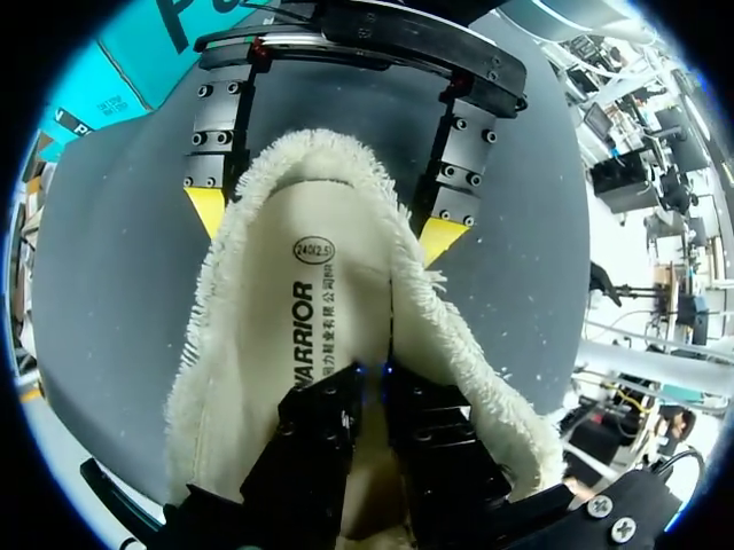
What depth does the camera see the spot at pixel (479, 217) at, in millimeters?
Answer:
About 143 mm.
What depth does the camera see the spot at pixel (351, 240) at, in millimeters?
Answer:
About 100 mm.
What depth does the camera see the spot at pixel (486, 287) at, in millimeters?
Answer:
About 144 mm.
